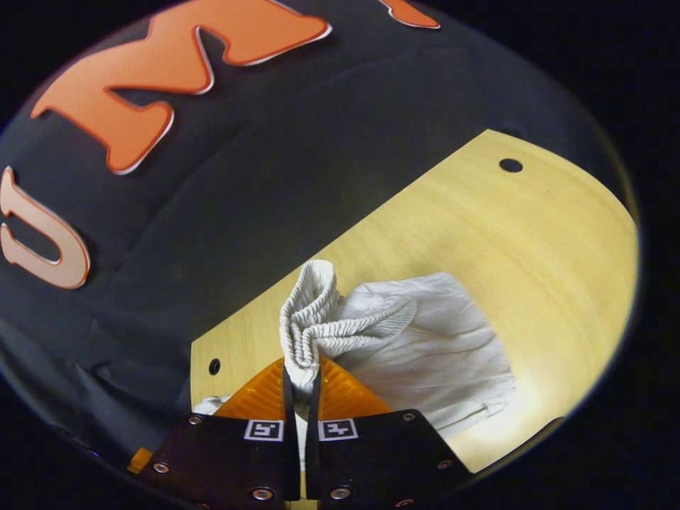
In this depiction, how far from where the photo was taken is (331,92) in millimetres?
274

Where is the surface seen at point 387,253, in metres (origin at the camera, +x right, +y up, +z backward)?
(0.089, 0.004, -0.412)

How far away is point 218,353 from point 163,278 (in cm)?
27.0

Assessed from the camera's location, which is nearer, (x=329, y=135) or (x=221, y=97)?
(x=221, y=97)

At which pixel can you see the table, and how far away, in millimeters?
(479, 227), 339 millimeters

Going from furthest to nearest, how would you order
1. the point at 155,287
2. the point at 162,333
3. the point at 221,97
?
the point at 162,333
the point at 155,287
the point at 221,97

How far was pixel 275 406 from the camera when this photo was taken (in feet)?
0.249

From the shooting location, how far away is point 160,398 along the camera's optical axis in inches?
18.31

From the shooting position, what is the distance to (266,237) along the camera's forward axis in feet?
1.363

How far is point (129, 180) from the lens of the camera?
21.4 cm

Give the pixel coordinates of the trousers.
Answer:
[444,354]

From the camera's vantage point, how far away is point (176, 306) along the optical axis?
43.5cm

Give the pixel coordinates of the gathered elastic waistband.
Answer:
[306,329]

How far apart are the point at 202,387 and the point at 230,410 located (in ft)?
1.963

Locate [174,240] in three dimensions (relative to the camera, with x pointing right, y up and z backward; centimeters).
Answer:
(-29.8, 3.3, -33.3)

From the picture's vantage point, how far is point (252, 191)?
0.346 m

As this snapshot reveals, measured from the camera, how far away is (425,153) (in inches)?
16.52

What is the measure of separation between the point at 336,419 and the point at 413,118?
501 millimetres

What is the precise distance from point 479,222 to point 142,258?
25.12 inches

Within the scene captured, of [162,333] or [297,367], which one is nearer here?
[297,367]
